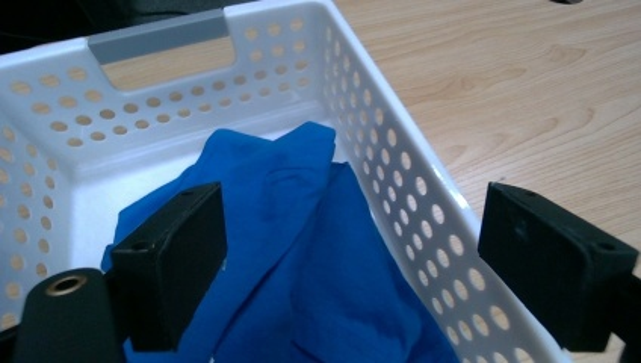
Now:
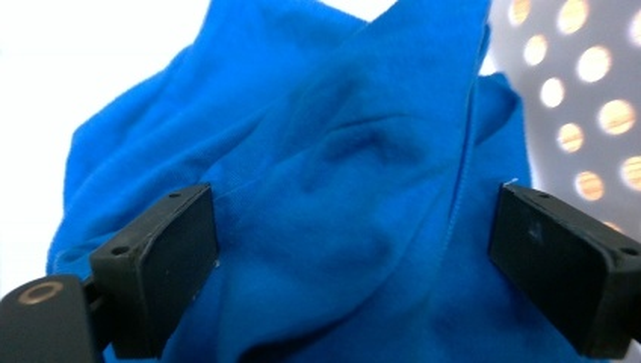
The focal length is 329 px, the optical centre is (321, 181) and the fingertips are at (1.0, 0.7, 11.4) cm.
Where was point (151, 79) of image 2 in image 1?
[172, 182]
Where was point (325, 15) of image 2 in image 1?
[260, 142]
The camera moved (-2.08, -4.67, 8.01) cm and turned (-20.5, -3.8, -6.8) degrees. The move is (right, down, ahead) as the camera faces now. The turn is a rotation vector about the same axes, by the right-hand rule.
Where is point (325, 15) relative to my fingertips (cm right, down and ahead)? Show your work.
Match in image 1: (260, 142)
Lens distortion: small
Without the rotation = (260, 142) rotated by (20.5, 3.8, 6.8) degrees = (290, 6)
Parallax in x = 290 - 325 = -35 px
Pixels from centre = 290 - 321 = -31 px
Depth = (focal length * move right - pixels from centre * move ahead) / parallax = (329 * (-2.08) - (-31) * 8.01) / (-35) = (-684.32 - (-248.31)) / (-35) = -436.01 / (-35) = 12.5 cm
Right of the camera = (x - centre x) * depth / focal length = (325 - 321) * 12.5 / 329 = 0.2 cm
Down from the camera = (y - centre y) * depth / focal length = (15 - 181) * 12.5 / 329 = -6.3 cm
Offset = (right, down, depth) - fingertips = (0.2, -6.3, 12.5) - (1.0, 0.7, 11.4) = (-0.8, -7.0, 1.1) cm
Between the fingers? no
